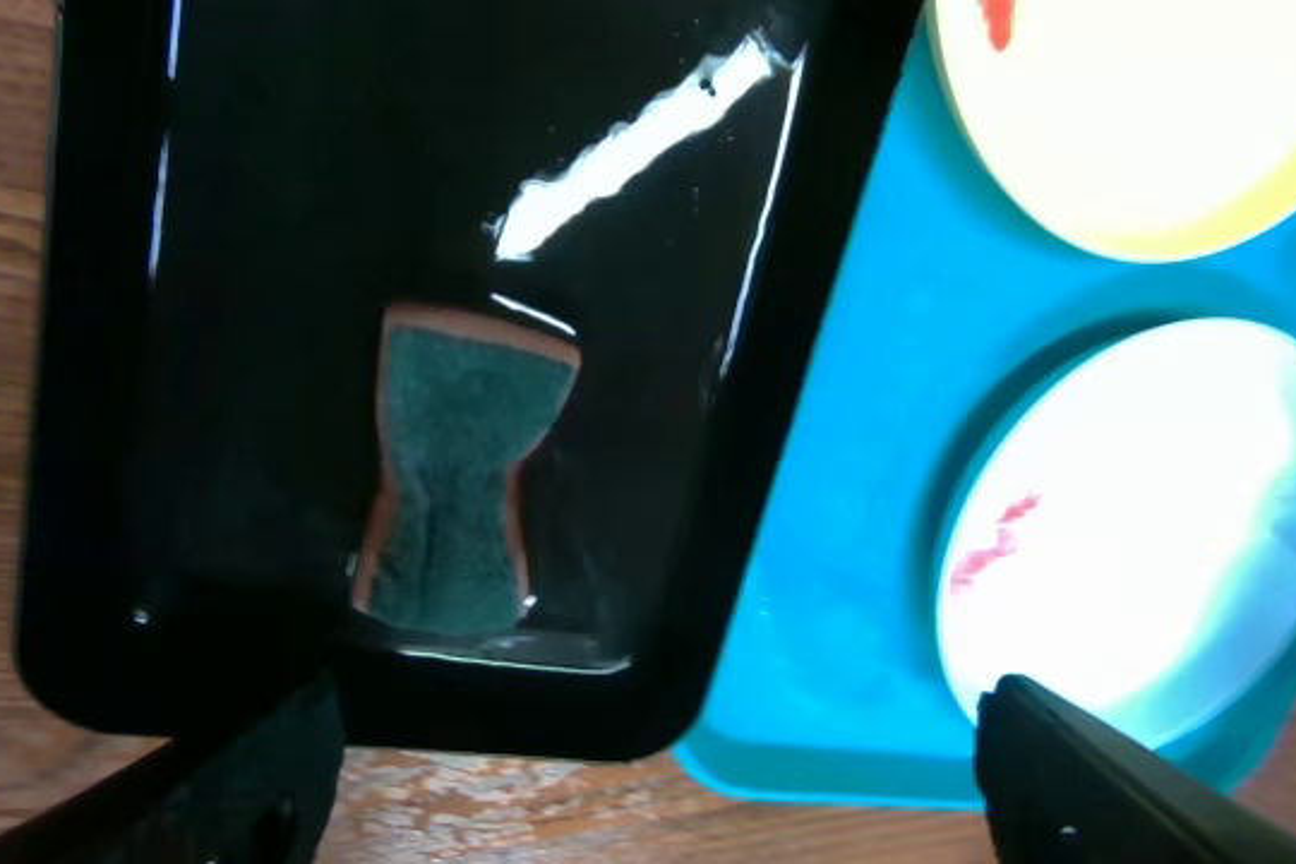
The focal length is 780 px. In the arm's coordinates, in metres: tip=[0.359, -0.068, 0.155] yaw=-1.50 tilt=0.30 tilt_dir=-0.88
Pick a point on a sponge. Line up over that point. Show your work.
Sponge: pixel (476, 373)
Spot straight below the gripper: (543, 419)
Error right in the picture ≈ -0.018 m
Error up in the picture ≈ 0.014 m
Picture right, in the arm's axes = (cos(yaw), sin(yaw)) = (cos(-1.50), sin(-1.50)) = (0.071, -0.997)
Picture up, in the arm's axes = (-sin(yaw), cos(yaw)) = (0.997, 0.071)
Move = error right × picture right + error up × picture up = -0.018 × (0.071, -0.997) + 0.014 × (0.997, 0.071) = (0.013, 0.019) m
New position = tip + move = (0.359, -0.068) + (0.013, 0.019) = (0.372, -0.049) m
Distance to move = √(0.013² + 0.019²) = 0.023 m
Lined up before moving (within 0.02 m)? 0.023 ≥ 0.02, so no
